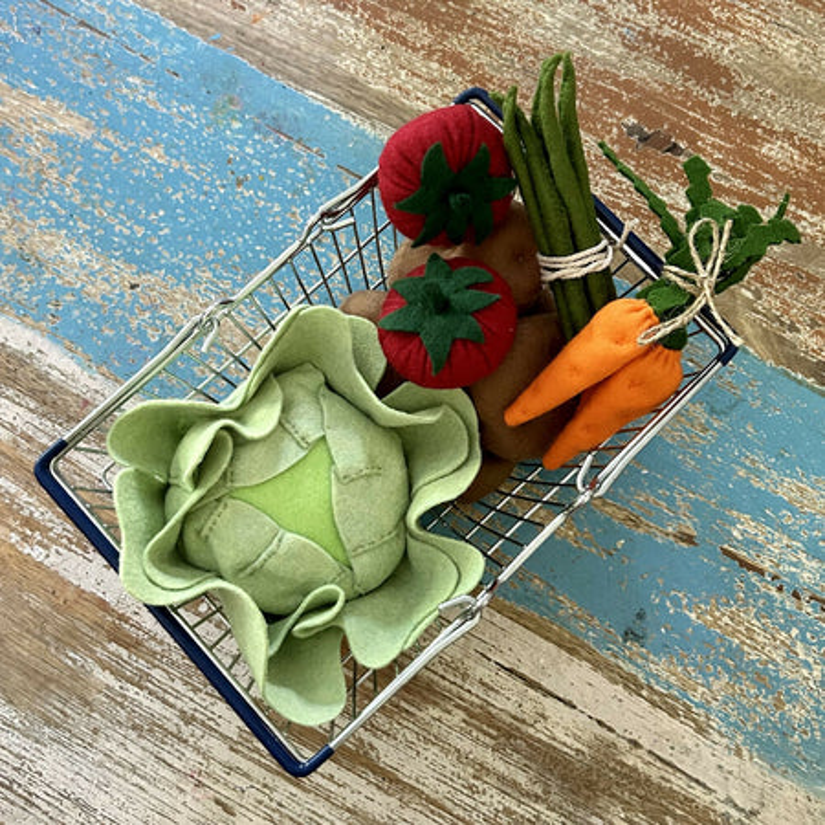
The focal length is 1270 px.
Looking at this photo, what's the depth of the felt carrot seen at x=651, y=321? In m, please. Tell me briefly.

0.386 meters or so.

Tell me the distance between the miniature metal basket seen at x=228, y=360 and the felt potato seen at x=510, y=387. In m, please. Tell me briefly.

Estimated: 0.128 meters.

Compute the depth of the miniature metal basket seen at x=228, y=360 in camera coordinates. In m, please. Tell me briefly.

Roughly 0.488 meters from the viewpoint.

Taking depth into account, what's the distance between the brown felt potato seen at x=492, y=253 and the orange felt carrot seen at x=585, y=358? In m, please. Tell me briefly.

That's roughly 0.045 meters.

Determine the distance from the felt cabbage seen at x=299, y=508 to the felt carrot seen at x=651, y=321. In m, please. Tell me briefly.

I get 0.124 meters.

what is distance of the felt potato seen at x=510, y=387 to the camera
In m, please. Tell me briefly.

The depth is 0.413 meters.

